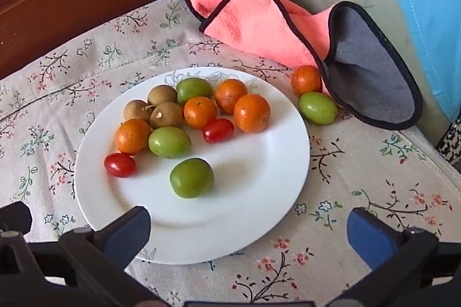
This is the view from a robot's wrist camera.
If someone accidentally deleted half the image and the part of the floral cloth located at (10, 145) vanished, which half went, left or right?
[a] right
[b] left
Answer: b
Suppose the planner mirrors the frame horizontally. Which side, left or right, holds the floral cloth located at (10, 145)?
[a] right
[b] left
Answer: a
